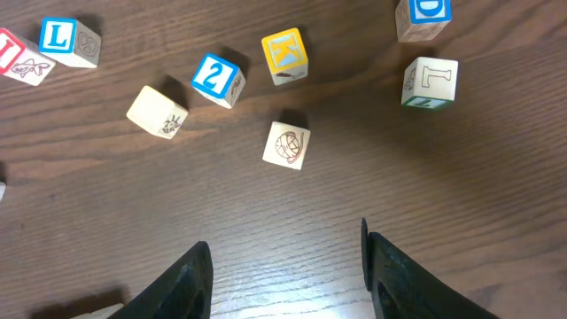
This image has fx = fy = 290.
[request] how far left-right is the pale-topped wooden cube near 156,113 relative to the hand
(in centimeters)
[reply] 9.8 cm left
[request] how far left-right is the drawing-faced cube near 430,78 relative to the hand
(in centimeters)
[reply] 11.1 cm right
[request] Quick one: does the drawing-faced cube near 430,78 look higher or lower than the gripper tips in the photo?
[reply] higher
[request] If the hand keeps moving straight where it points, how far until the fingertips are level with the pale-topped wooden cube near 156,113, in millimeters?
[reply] 146 mm
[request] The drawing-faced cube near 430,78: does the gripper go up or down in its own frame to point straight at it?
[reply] up
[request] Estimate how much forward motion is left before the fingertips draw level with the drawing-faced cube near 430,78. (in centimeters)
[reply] 14.9 cm
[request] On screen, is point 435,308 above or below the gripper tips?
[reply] below
